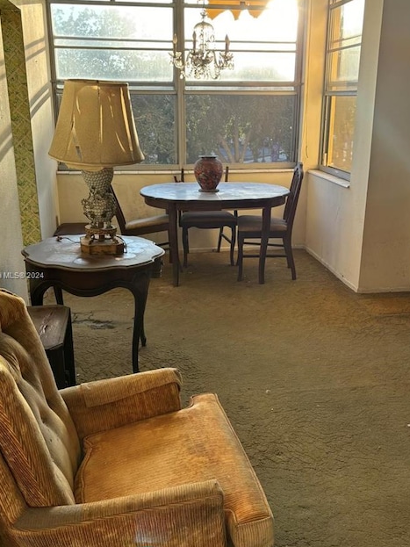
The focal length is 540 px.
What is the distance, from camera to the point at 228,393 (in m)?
2.80

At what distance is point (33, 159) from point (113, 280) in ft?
5.95

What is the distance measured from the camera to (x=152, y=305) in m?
4.03

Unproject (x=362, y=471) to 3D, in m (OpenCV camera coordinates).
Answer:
(0.65, 0.82, 2.23)

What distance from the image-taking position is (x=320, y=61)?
5.10 m

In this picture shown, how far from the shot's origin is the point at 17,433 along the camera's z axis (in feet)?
4.06

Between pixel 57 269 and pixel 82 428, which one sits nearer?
pixel 82 428

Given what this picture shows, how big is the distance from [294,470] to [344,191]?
282 cm

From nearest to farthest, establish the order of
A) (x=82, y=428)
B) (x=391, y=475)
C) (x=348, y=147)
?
(x=82, y=428) → (x=391, y=475) → (x=348, y=147)

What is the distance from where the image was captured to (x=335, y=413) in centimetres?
263

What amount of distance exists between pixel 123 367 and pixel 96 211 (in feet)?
2.93

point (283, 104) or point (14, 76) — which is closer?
point (14, 76)

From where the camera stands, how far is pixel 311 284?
14.8ft

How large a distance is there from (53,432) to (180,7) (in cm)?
452

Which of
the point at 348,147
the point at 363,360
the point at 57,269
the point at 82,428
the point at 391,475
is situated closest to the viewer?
the point at 82,428

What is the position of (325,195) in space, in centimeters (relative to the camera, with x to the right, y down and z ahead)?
(110, -71, 492)

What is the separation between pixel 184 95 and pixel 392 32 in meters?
2.07

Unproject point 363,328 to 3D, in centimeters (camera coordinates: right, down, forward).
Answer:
(107, 37, 362)

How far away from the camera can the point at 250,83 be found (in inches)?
207

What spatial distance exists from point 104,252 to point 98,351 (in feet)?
2.45

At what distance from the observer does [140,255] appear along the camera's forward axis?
279 cm

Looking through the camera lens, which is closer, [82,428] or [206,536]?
[206,536]

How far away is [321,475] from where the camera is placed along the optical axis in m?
2.20
